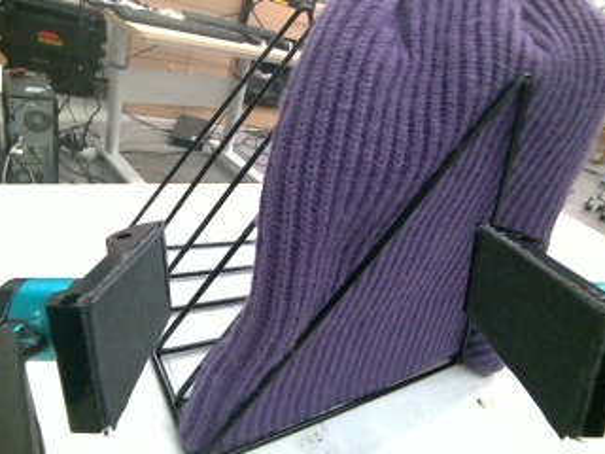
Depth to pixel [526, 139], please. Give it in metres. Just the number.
0.178
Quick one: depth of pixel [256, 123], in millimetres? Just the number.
2868
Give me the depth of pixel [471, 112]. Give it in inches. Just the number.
5.9
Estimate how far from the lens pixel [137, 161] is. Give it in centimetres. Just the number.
188.0
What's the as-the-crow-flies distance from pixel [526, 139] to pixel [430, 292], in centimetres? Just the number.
8.7
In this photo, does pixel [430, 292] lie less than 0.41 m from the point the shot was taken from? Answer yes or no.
yes
